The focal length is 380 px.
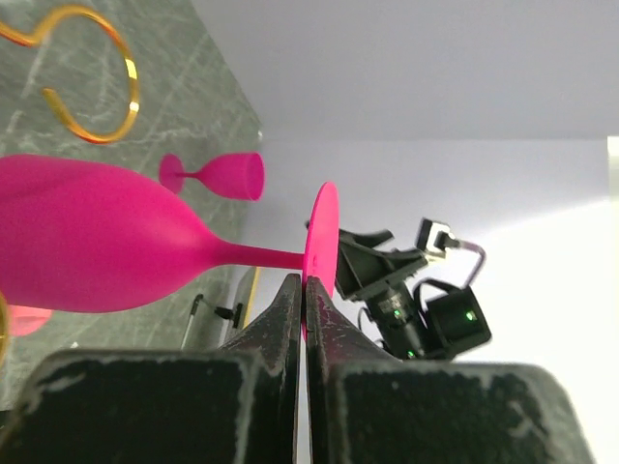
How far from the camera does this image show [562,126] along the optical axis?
871mm

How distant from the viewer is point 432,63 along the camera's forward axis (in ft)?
2.483

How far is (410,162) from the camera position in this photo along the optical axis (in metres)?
0.988

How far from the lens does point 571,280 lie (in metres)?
0.831

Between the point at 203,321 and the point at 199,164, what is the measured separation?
1.099 ft

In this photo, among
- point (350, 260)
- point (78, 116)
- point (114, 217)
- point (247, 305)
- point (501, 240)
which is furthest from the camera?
point (501, 240)

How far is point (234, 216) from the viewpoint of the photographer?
945mm

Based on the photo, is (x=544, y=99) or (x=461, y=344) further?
(x=544, y=99)

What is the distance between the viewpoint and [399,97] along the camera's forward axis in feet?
2.830

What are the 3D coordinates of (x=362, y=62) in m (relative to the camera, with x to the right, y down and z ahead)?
(0.112, -0.358, 0.783)

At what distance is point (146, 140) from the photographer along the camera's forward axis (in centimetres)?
61.4

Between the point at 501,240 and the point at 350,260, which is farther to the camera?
the point at 501,240

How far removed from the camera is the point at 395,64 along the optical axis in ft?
2.542

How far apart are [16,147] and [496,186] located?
36.77 inches

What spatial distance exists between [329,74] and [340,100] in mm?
83

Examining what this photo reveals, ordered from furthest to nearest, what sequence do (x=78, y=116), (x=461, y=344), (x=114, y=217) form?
(x=78, y=116)
(x=461, y=344)
(x=114, y=217)

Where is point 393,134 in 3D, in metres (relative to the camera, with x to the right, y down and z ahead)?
(0.225, -0.264, 1.002)

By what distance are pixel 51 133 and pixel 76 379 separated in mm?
523

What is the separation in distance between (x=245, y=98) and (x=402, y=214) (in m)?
0.495

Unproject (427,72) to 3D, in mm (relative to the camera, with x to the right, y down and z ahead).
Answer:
(246, -335, 781)

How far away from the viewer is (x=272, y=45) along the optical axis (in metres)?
0.780

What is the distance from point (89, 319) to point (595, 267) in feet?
3.248

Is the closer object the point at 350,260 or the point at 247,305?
the point at 350,260
